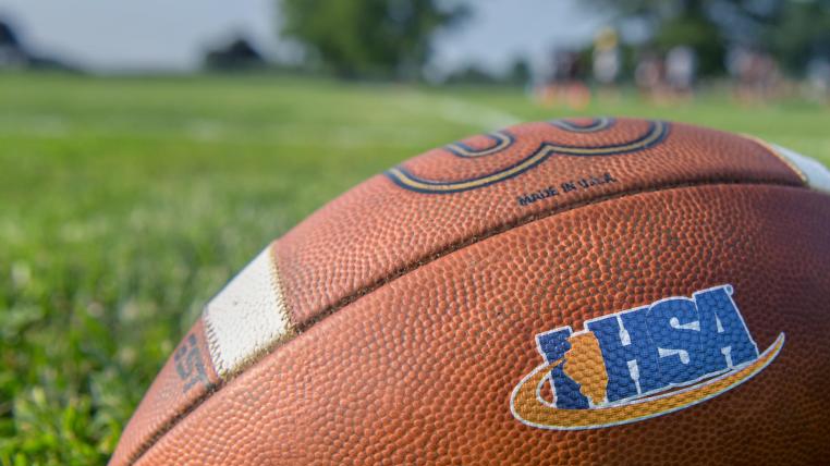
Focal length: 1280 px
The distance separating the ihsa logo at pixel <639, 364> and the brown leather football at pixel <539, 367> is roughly 3.1 cm.
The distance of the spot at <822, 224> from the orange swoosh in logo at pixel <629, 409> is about 11.0 cm.
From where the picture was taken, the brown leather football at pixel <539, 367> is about 38.8 cm away.
